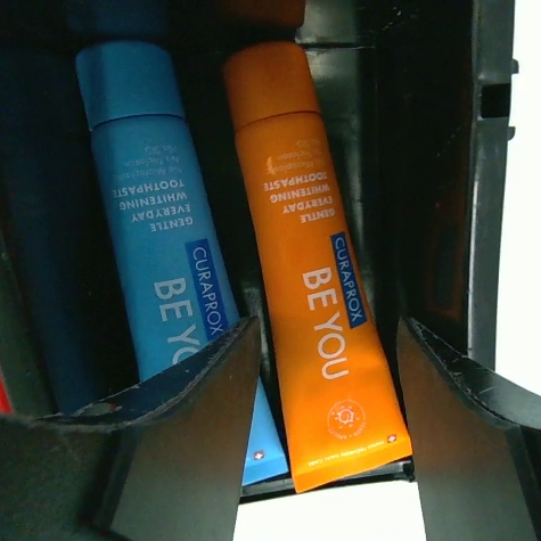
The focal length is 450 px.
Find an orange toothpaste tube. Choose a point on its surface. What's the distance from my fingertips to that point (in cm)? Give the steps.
Where the fingertips would meet: pixel (327, 326), depth ≈ 14.9 cm
Orange toothpaste tube: pixel (344, 421), depth ≈ 15.5 cm
Ahead = object depth - fingertip depth = 15.5 - 14.9 = 0.6 cm
Right of the fingertips ≈ 0.6 cm
Down from the fingertips ≈ 3.4 cm
Distance = √(ahead² + right² + down²) = √(0.6² + 0.6² + 3.4²) = 3.5 cm
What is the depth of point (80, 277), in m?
0.122
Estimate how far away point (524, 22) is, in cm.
17.0
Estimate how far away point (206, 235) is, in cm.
13.5
